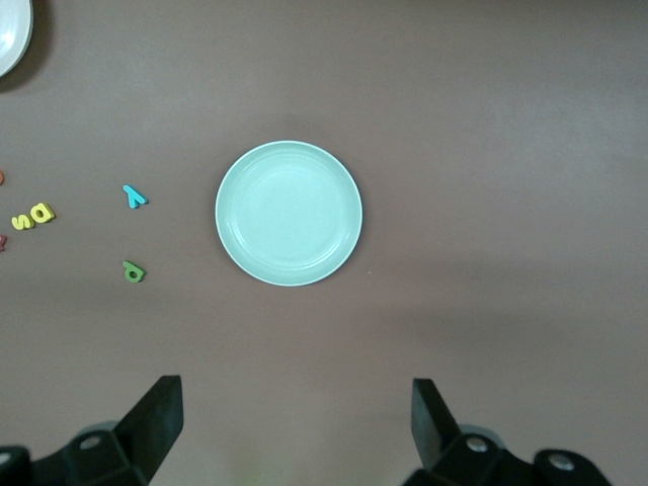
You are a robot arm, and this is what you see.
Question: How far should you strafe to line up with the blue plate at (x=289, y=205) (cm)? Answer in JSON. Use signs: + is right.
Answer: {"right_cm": -3.8}

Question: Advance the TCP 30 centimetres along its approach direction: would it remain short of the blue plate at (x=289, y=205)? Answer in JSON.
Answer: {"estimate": true}

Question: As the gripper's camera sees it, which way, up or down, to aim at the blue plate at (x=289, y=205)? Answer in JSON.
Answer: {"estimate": "up"}

